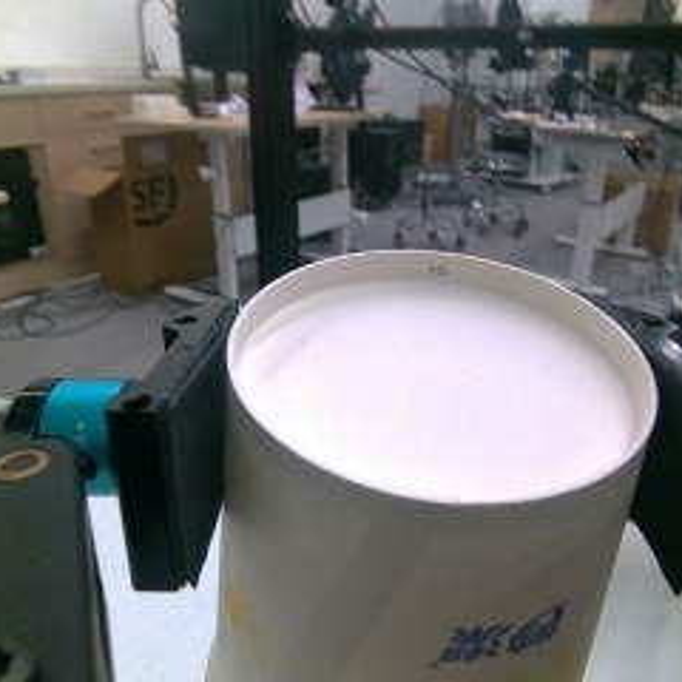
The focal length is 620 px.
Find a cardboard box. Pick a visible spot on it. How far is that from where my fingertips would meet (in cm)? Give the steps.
Where the fingertips would meet: pixel (415, 374), depth ~ 11.2 cm
Cardboard box: pixel (152, 194), depth ~ 241.7 cm
Ahead = object depth - fingertip depth = 241.7 - 11.2 = 230.5 cm
Right of the fingertips ~ -81.3 cm
Down from the fingertips ~ -56.9 cm
Straight-line distance = sqrt(ahead**2 + right**2 + down**2) = sqrt(230.5**2 + (-81.3)**2 + (-56.9)**2) = 251.0 cm
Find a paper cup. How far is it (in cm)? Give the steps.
Location: (444, 390)
Edges: (230, 460), (632, 485)
Span in pixels = sqrt((632 - 230)**2 + (485 - 460)**2) = 403 px
Real span ~ 4.5 cm
Distance from the camera = focal length * real span / span in pixels = 620 * 4.5 / 403 = 6.9 cm
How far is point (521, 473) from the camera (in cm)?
6.5
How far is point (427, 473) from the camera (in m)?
0.064
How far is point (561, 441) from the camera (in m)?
0.069
